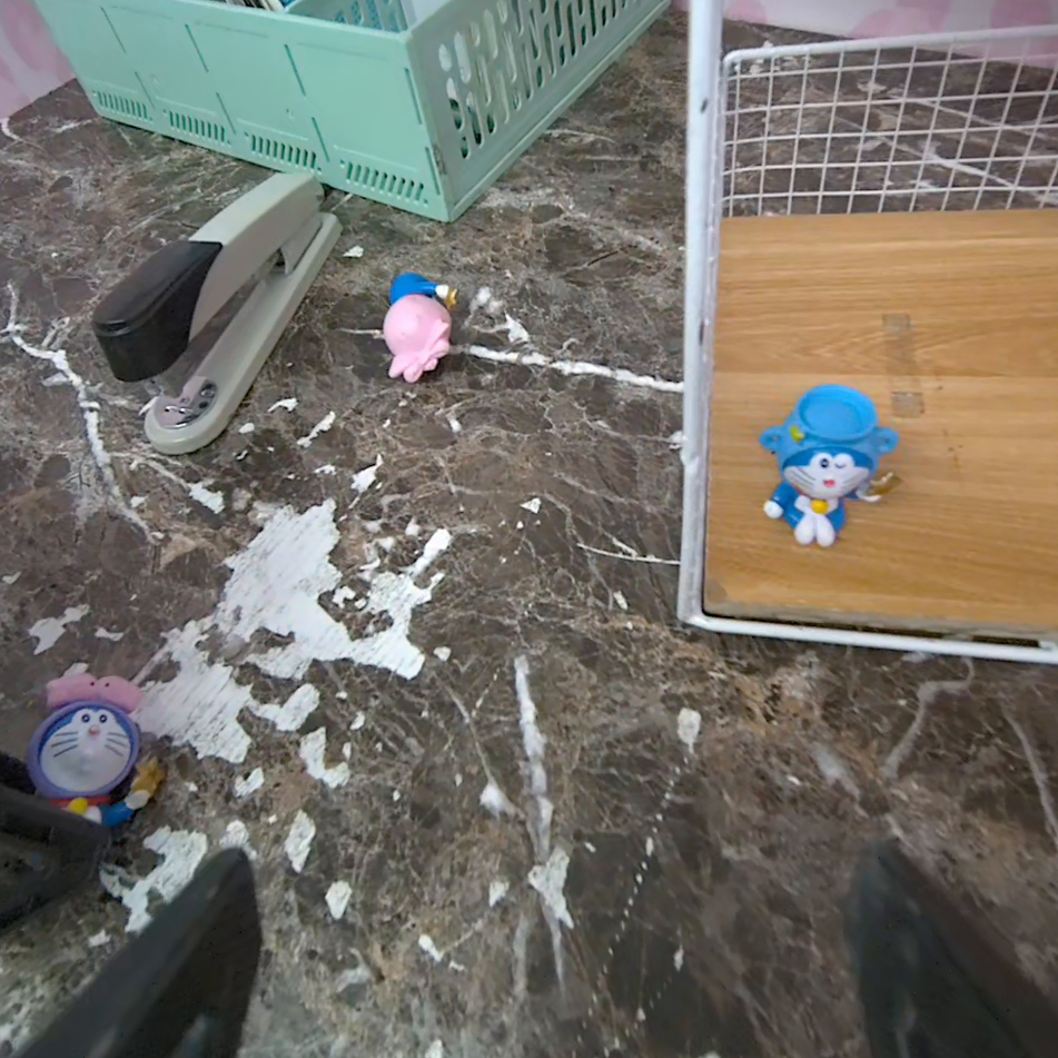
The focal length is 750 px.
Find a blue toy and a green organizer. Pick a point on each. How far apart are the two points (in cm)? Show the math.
Blue toy: at (828, 445), depth ~ 21.4 cm
Green organizer: at (346, 97), depth ~ 37.3 cm
Difference in the image plane ~ 24.6 cm
Depth difference = 37.3 - 21.4 = 15.9 cm
Straight-line distance = sqrt(difference in the image plane**2 + depth difference**2) = sqrt(24.6**2 + 15.9**2) = 29.3 cm
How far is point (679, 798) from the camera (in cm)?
21.6
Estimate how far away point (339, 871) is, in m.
0.216
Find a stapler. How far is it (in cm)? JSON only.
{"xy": [264, 246], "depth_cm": 35.2}
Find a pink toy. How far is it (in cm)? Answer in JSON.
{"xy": [419, 315], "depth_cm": 31.7}
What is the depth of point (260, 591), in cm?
27.6
